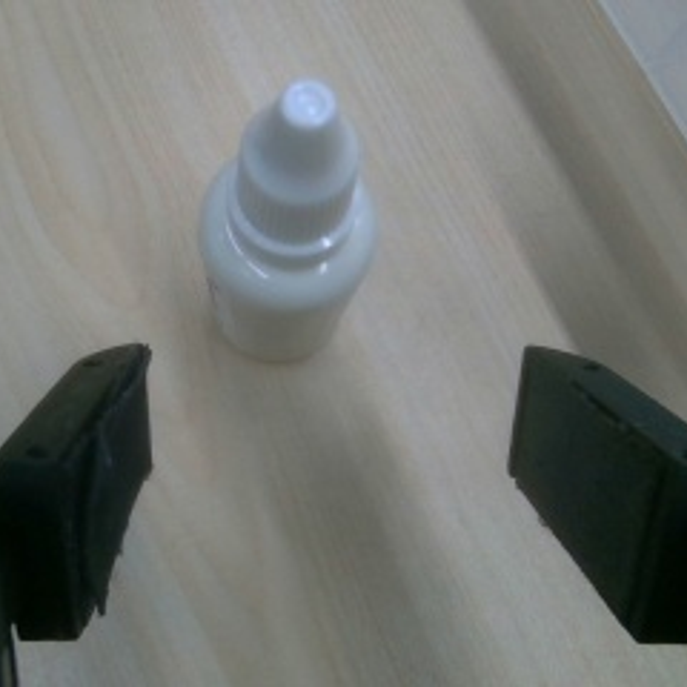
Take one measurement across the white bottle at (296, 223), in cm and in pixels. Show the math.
Physical span ≈ 2.9 cm
Edge pixels: (215, 179), (368, 263)
Span in pixels = √((368 − 215)² + (263 − 179)²) = 175 px
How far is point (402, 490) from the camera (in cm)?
14.6
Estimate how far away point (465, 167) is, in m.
0.161
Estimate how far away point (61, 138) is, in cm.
15.8
